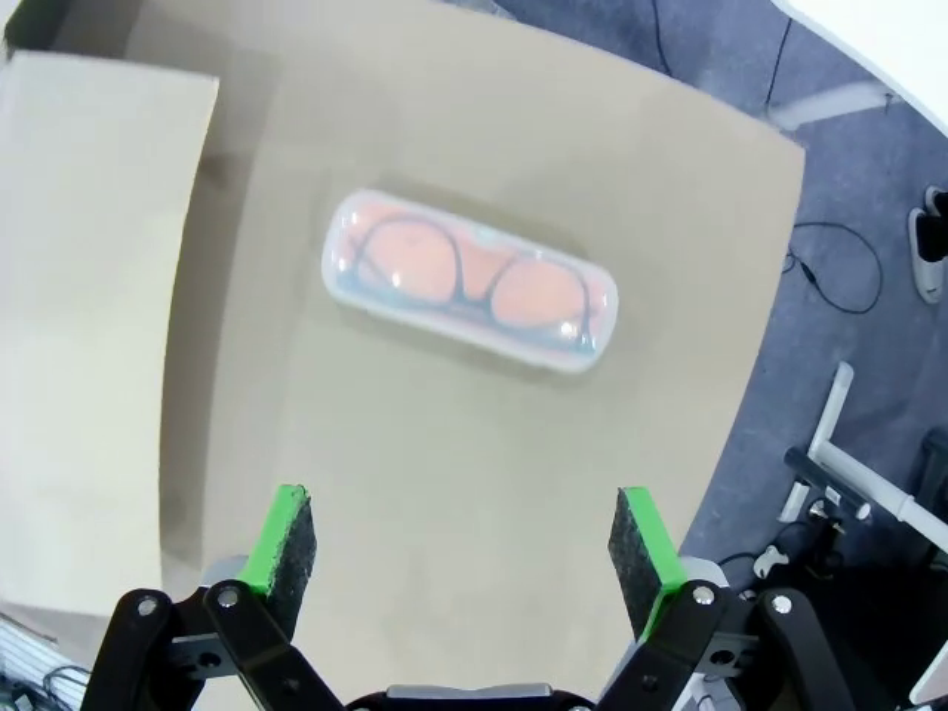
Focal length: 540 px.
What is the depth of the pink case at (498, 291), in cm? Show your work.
Real size ≈ 17.2 cm
Edge pixels: (326, 236), (613, 328)
Size in the image = √((613 − 326)² + (328 − 236)²) = 301 px
Depth = focal length × real size ÷ size in the image = 540 × 17.2 ÷ 301 = 30.9 cm
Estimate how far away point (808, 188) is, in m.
1.098
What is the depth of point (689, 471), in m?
0.342
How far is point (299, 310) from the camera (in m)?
0.302
